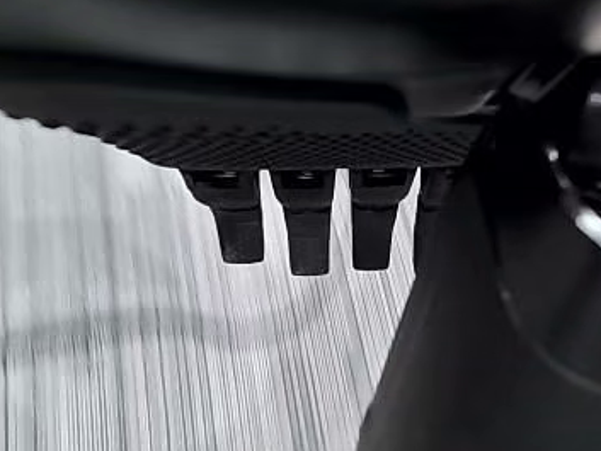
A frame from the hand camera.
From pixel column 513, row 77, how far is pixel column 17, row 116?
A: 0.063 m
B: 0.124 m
A
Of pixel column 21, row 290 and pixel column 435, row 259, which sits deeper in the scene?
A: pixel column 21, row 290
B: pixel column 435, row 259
A
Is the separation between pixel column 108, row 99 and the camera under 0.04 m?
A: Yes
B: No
B
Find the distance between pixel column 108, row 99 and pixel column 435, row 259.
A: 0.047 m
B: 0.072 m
A
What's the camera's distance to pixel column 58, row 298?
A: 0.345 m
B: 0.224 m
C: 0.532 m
C
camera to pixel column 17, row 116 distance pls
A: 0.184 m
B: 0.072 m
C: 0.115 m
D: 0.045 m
B
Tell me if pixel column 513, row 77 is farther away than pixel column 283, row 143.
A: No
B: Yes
A
